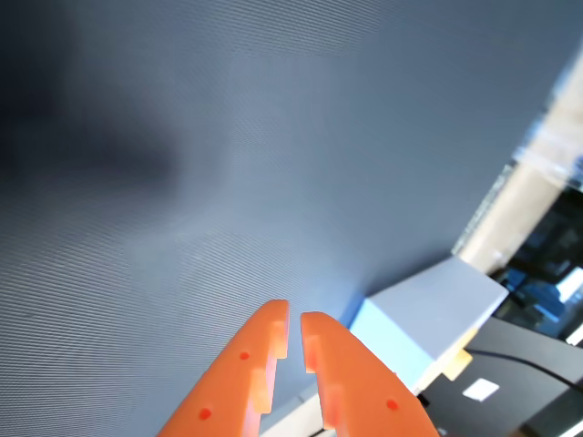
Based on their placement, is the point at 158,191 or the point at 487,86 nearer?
the point at 158,191

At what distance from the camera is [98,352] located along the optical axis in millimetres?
160

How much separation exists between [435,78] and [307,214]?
0.406 feet

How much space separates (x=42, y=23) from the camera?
84 millimetres

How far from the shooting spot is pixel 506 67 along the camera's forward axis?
0.848 ft

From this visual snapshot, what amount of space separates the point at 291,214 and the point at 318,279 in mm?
88

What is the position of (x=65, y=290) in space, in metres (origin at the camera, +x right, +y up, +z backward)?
(-0.093, -0.028, -0.131)

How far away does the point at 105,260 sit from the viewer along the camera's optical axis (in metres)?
0.13

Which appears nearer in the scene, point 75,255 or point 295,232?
point 75,255

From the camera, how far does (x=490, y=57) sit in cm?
23.5

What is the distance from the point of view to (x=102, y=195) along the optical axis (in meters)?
0.12

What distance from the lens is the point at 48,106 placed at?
9.5cm

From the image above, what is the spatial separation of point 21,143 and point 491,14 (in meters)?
0.27

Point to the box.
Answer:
[437,310]

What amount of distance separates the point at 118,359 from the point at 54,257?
8.0cm

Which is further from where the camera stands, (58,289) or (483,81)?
(483,81)

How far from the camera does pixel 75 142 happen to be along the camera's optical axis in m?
0.10

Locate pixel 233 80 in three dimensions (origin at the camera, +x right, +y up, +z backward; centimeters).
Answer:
(-2.2, 5.7, -12.6)
